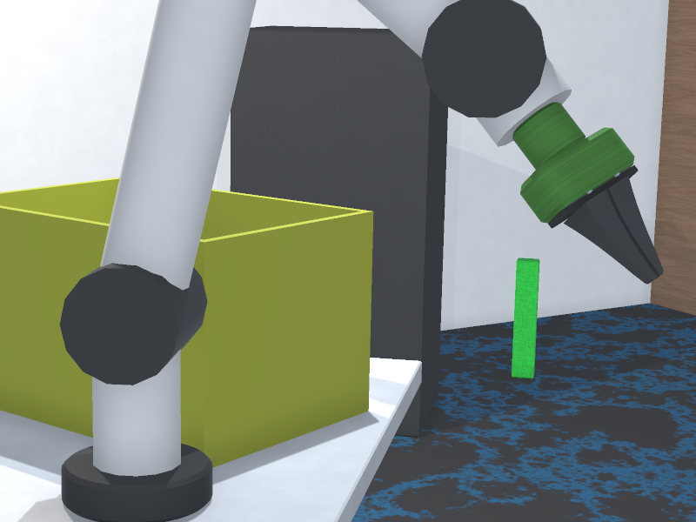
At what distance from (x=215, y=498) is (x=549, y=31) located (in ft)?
12.508

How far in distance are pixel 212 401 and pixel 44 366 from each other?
22.5 cm

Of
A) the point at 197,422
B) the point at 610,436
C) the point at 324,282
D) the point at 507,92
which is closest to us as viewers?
the point at 507,92

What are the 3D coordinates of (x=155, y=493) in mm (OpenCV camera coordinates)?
(-163, 197, 1206)

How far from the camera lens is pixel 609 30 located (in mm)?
5008

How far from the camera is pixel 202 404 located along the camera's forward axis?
133.8cm

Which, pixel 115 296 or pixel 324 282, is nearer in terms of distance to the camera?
pixel 115 296

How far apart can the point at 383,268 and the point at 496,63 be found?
8.047 feet

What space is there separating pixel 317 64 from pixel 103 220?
1.903 m

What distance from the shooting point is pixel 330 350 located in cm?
148.1

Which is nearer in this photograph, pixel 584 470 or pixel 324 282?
pixel 324 282

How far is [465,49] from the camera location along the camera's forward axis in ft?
3.820

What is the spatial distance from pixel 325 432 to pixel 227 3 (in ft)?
1.667

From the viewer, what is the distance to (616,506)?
10.537 feet

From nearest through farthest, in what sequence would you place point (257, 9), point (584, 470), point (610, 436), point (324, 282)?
point (324, 282) < point (584, 470) < point (610, 436) < point (257, 9)

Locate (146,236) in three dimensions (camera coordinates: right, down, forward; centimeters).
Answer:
(-16.8, -2.1, 118.6)

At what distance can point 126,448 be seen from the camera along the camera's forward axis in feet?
4.013

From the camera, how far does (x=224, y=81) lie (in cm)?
117.4

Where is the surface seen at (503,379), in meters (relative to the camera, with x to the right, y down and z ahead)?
(0.462, 0.354, 4.243)

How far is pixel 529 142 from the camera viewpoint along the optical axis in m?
1.187

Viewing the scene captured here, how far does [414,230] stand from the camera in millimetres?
3577

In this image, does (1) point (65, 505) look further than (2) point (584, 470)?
No

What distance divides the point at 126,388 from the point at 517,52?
17.01 inches
